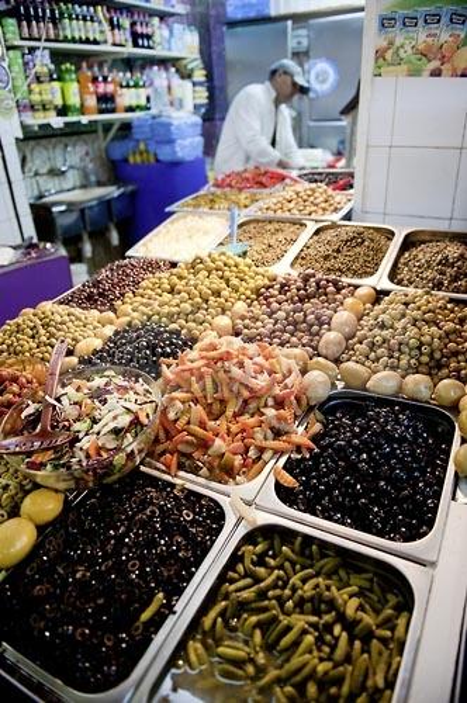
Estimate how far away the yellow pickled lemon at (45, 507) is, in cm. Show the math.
Endpoints: (20, 506), (63, 506)
True size ≈ 12.1 cm
Size in pixels = 63 - 20 = 43 px
Focal length ≈ 490 px
Distance from the camera = focal length · true size / size in pixels = 490 · 12.1 / 43 = 137.9 cm
